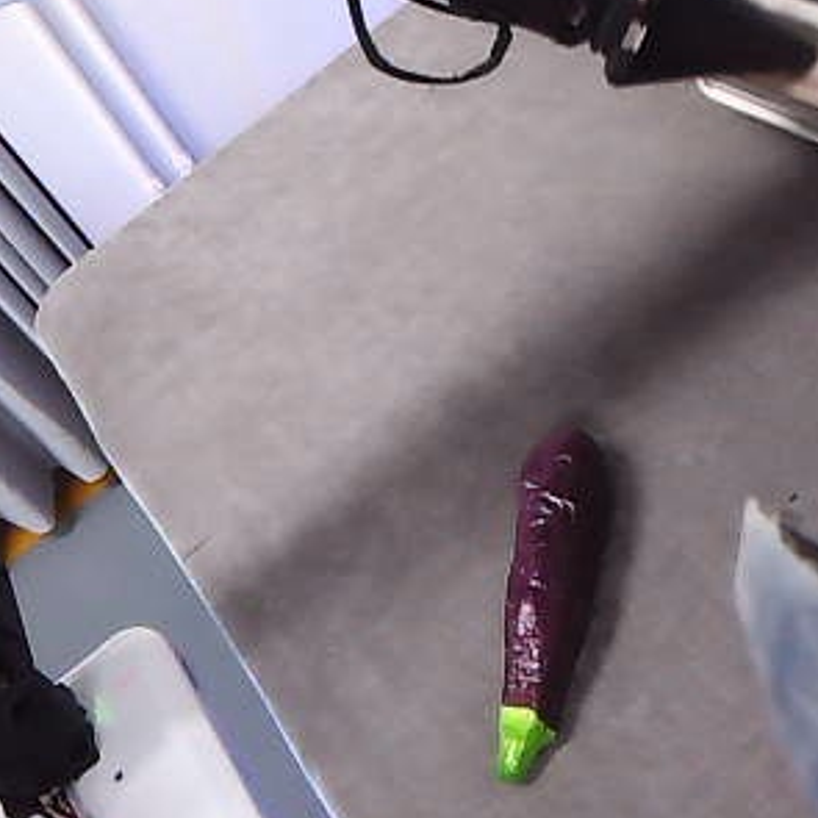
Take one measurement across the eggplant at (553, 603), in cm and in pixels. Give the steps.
Physical size ≈ 4.2 cm
Opposite edges: (505, 598), (595, 608)
Size in pixels = √((595 − 505)² + (608 − 598)²) = 91 px
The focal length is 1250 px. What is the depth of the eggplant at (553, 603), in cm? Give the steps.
Distance from the camera = focal length × physical size ÷ size in pixels = 1250 × 4.2 ÷ 91 = 57.7 cm
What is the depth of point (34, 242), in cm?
162.3
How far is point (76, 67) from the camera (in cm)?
152.6
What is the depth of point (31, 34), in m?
1.481
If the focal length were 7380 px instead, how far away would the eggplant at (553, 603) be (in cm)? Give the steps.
Distance from the camera = focal length × physical size ÷ size in pixels = 7380 × 4.2 ÷ 91 = 340.6 cm
